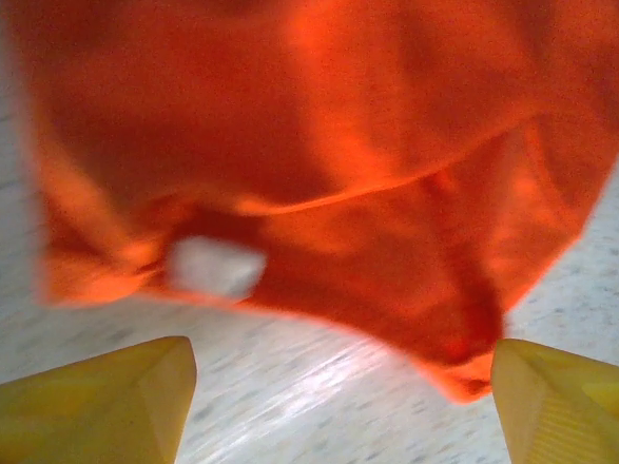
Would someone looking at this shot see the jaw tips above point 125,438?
Yes.

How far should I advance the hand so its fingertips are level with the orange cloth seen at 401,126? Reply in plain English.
The fingertips would come level with the orange cloth seen at 401,126 after a forward move of 5.4 centimeters.

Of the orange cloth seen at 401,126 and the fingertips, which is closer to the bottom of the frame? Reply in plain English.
The fingertips are nearer the bottom of the frame than the orange cloth seen at 401,126.

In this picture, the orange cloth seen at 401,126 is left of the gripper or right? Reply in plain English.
The orange cloth seen at 401,126 is positioned to the gripper's right.

